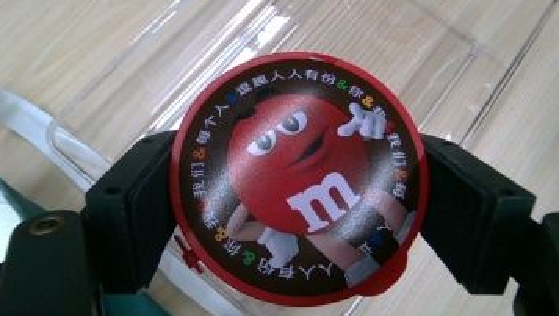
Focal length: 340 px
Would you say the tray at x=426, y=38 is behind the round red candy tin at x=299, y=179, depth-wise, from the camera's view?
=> Yes.
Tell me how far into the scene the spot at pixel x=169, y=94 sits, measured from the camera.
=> 0.241m.
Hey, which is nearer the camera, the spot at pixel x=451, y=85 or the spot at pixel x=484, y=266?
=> The spot at pixel x=484, y=266.
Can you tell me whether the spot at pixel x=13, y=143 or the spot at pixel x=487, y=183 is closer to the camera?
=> The spot at pixel x=487, y=183.
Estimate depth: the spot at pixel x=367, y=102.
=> 0.078m.
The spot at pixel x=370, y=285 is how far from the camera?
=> 0.074m.
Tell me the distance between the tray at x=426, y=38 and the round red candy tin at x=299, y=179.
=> 0.248m.
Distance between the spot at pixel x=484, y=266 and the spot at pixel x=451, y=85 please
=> 0.225m.
